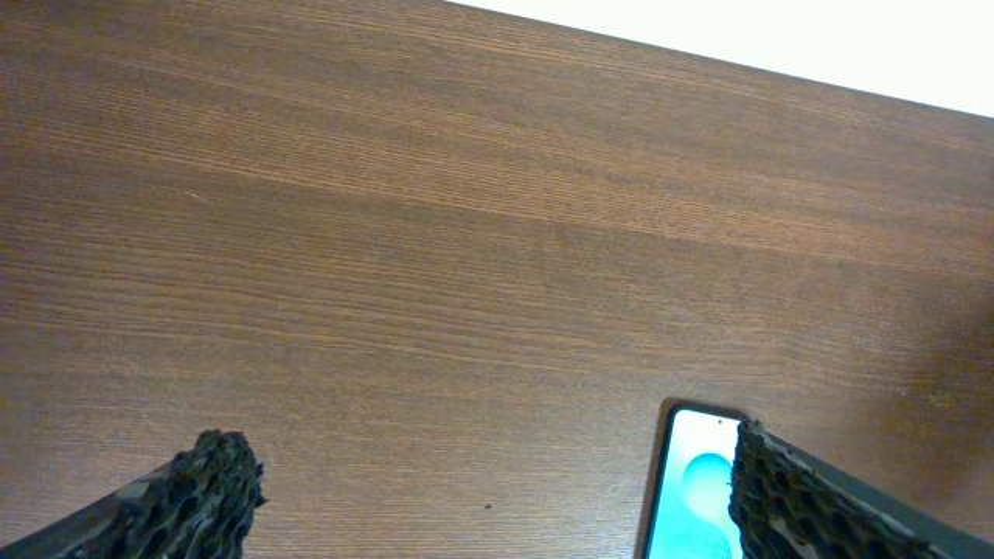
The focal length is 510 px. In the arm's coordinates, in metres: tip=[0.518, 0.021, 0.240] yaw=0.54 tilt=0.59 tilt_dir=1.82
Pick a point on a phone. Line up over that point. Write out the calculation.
Phone: at (691, 527)
Going straight down, the gripper lands at: (425, 370)
Offset right in the picture ≈ 0.190 m
Offset up in the picture ≈ -0.113 m
Picture right, in the arm's axes = (cos(yaw), sin(yaw)) = (cos(0.54), sin(0.54)) = (0.858, 0.514)
Picture up, in the arm's axes = (-sin(yaw), cos(yaw)) = (-0.514, 0.858)
Move = offset right × picture right + offset up × picture up = 0.190 × (0.858, 0.514) + (-0.113) × (-0.514, 0.858) = (0.221, 0.001) m
Goal = tip + move = (0.518, 0.021) + (0.221, 0.001) = (0.739, 0.022) m
Distance to move = √(0.221² + 0.001²) = 0.221 m
Already lined up (within 0.02 m)? 0.221 ≥ 0.02, so no
